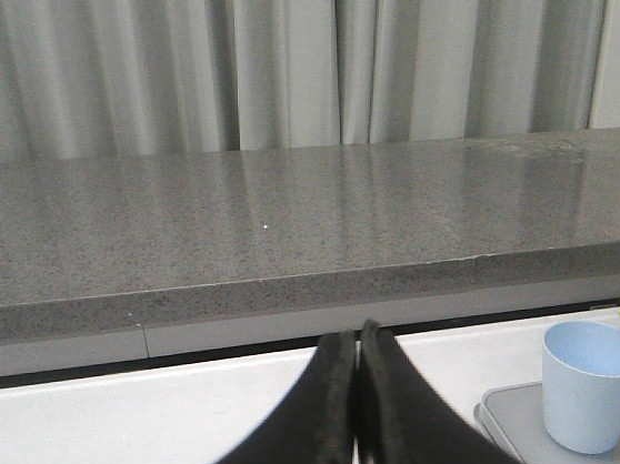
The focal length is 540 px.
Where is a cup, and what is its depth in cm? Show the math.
Location: (596, 363)
Endpoints: (595, 323), (595, 453)
Apparent span = 453 - 323 = 130 px
True span ≈ 10.0 cm
Depth = focal length × true span / apparent span = 540 × 10.0 / 130 = 41.5 cm
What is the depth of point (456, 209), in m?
0.78
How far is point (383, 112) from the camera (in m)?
1.18
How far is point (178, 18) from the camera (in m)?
1.05
